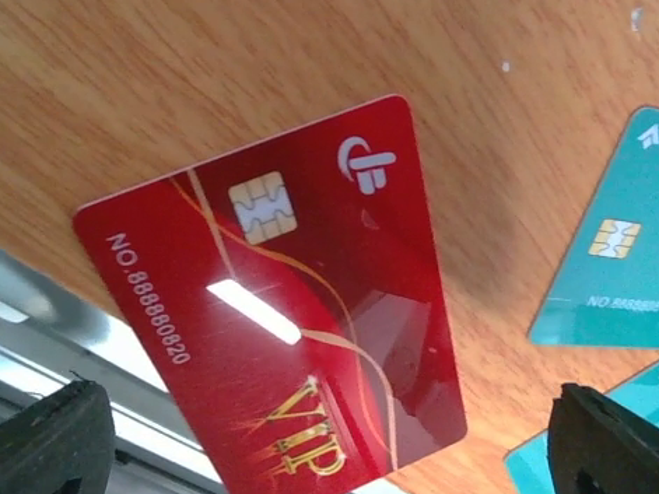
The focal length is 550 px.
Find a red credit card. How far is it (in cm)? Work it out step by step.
Pixel: (269, 269)
Opposite edges: (160, 372), (439, 271)
Apparent size = sqrt((439 - 160)^2 + (372 - 271)^2) = 297 px
Physical size: about 5.4 cm
Distance = focal length * physical size / apparent size = 550 * 5.4 / 297 = 10.0 cm
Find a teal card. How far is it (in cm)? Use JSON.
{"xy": [655, 395], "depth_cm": 14.3}
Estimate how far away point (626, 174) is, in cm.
10.6
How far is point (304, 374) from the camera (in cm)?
10.5
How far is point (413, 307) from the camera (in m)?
0.10
